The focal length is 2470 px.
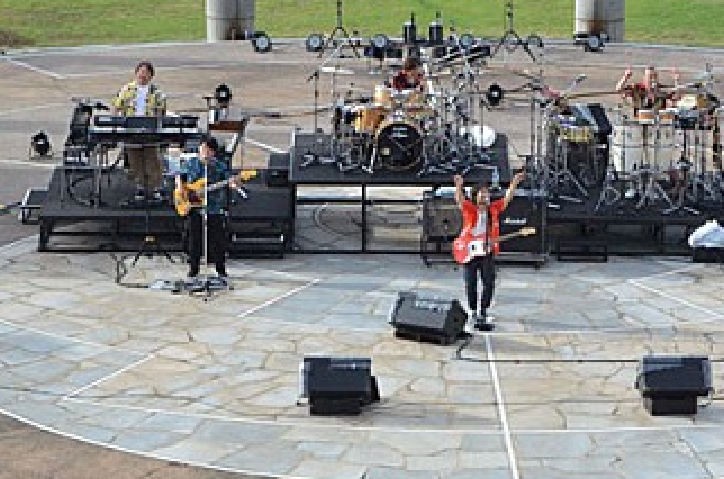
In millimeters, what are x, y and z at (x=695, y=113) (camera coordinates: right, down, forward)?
(3648, -1376, 27000)

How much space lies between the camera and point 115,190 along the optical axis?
27582 mm

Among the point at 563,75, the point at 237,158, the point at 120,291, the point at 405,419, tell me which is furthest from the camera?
the point at 563,75

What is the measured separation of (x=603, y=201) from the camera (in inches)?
1050

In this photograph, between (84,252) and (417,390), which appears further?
(84,252)

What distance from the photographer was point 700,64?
127ft

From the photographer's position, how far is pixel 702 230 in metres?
26.0

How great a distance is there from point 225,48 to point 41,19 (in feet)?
16.8

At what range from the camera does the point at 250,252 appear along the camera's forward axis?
26.5 m

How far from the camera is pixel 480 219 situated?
76.3 feet

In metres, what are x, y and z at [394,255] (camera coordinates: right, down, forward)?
(0.35, 0.17, 26.72)

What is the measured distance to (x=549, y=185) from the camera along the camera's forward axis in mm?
27157

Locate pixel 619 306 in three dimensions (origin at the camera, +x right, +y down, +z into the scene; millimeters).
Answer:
(2555, 669, 24500)

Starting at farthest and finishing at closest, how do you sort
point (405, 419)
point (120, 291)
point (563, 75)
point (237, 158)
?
point (563, 75), point (237, 158), point (120, 291), point (405, 419)

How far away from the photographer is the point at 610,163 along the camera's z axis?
2754 cm

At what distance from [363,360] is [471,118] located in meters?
8.89

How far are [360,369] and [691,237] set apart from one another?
252 inches

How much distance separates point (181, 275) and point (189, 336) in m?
2.29

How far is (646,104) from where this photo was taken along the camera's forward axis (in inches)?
1083

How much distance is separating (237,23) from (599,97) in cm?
827

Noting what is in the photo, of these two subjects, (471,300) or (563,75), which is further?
(563,75)

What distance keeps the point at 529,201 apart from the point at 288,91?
33.1 feet

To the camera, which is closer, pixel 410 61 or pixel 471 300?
pixel 471 300
